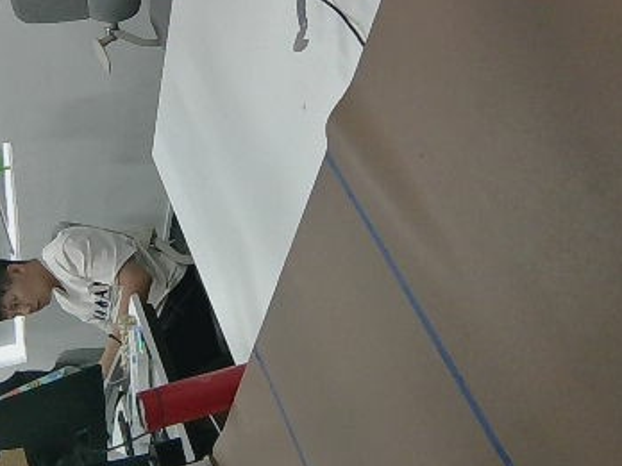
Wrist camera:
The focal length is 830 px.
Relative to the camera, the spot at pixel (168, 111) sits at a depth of 64.5 in.
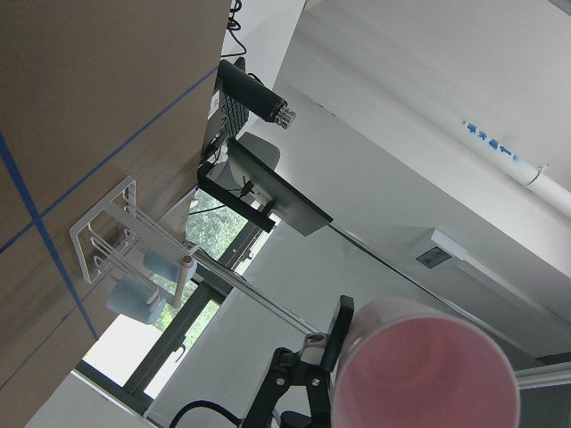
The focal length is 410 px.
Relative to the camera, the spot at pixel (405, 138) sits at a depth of 94.5 in.
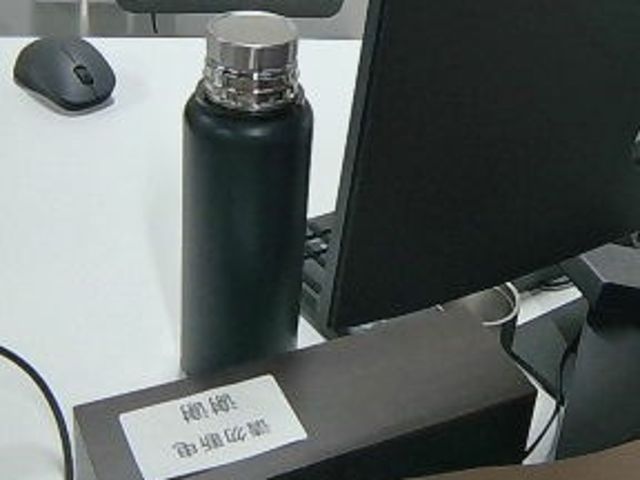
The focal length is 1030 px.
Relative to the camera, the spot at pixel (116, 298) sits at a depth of 28.0 in.
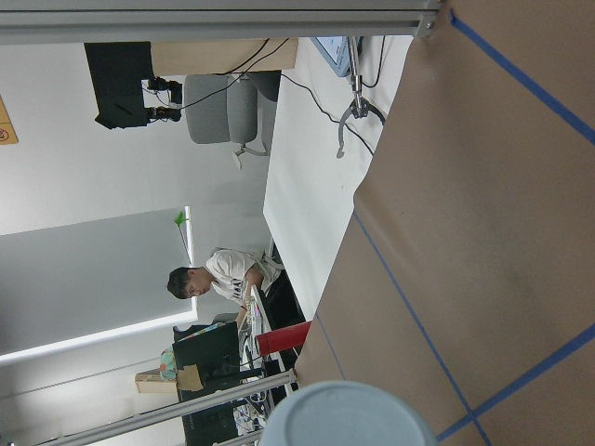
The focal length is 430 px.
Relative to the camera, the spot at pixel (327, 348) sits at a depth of 43.3 in.
